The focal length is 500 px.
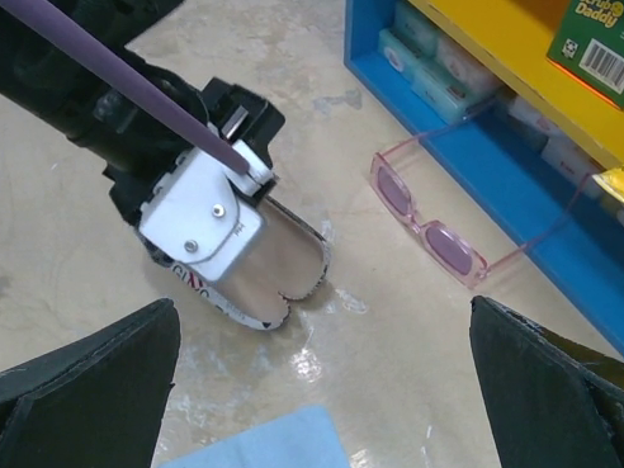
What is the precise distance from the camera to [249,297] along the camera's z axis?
1.262ft

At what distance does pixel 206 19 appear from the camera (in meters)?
0.636

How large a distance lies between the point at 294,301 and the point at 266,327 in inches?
1.88

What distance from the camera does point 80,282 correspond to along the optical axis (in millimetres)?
436

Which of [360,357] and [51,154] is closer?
[360,357]

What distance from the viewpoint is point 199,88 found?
0.567m

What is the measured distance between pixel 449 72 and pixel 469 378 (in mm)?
303

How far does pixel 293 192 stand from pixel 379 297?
0.446ft

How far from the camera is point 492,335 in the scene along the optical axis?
12.6cm

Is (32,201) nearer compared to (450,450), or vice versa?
(450,450)

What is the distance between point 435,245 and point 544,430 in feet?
1.119

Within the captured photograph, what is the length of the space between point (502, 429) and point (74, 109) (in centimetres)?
23.3

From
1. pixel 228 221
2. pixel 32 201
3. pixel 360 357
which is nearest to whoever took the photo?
pixel 228 221

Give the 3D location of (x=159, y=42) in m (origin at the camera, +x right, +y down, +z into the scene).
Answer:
(-0.185, -0.232, 0.613)

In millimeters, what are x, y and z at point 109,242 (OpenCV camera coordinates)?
(-183, 8, 457)

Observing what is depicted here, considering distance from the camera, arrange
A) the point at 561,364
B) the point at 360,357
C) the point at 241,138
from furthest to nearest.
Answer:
the point at 360,357, the point at 241,138, the point at 561,364

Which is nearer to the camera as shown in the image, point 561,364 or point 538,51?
point 561,364

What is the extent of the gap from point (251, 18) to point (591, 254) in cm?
47.9

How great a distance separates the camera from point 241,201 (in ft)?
0.739

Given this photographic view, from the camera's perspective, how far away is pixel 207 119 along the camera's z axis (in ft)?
0.873

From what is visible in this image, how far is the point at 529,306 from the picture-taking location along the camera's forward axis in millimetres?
411

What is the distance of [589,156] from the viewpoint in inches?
17.08

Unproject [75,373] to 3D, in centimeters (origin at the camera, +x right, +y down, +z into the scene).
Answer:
(-4.2, 2.5, 9.0)
